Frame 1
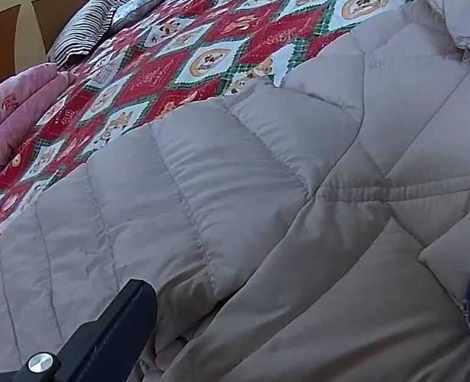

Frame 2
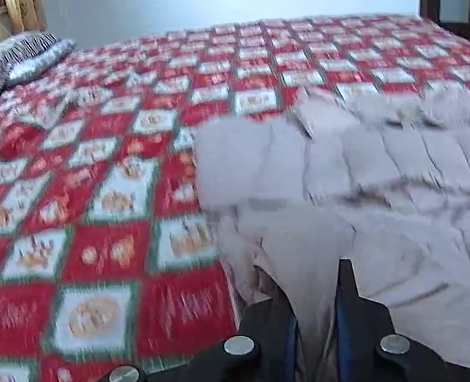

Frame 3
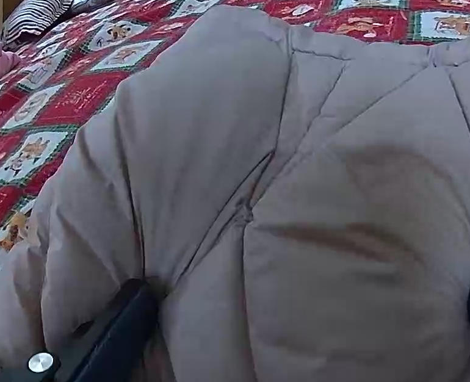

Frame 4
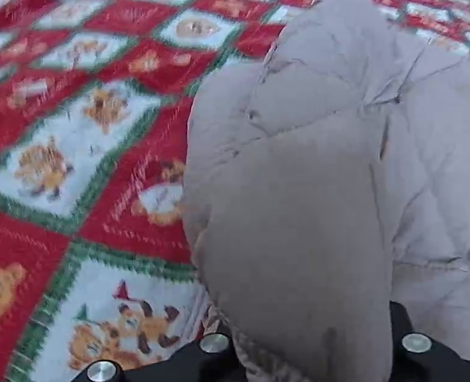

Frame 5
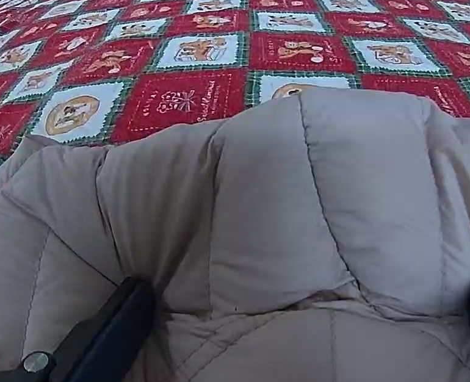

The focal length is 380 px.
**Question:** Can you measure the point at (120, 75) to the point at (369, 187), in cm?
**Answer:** Close to 29.0 cm.

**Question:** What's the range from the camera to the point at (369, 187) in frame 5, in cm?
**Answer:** Approximately 11.1 cm.

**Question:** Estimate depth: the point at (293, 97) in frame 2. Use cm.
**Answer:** Maybe 67.1 cm.

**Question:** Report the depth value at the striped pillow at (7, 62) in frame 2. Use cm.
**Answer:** 119.9 cm from the camera.

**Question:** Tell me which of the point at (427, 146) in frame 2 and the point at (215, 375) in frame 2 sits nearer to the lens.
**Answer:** That's the point at (215, 375) in frame 2.

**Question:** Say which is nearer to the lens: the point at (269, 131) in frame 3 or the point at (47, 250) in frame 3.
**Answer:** The point at (47, 250) in frame 3 is the nearer one.

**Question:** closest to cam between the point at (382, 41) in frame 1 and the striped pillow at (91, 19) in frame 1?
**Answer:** The point at (382, 41) in frame 1 is nearer the lens.

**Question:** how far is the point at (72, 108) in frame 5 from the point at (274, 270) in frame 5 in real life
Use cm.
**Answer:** Around 26.6 cm.

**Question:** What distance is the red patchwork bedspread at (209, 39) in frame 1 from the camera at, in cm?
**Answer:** The camera is 47.0 cm from the red patchwork bedspread at (209, 39) in frame 1.

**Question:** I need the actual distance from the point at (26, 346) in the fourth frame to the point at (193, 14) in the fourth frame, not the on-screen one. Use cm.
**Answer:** Straight line: 41.6 cm.

